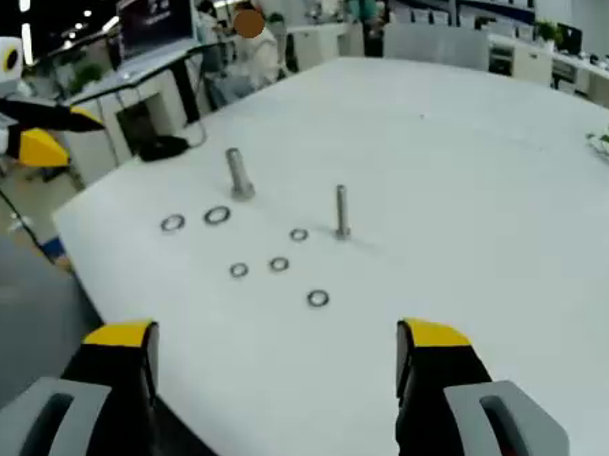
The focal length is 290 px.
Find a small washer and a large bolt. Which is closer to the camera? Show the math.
Small washer: pixel (317, 299), depth: about 23.5 cm
Large bolt: pixel (242, 187), depth: about 37.1 cm
Depths: 23.5 < 37.1
Answer: small washer
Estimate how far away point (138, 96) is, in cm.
188.0
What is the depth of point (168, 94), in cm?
201.6
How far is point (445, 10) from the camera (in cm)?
306.7
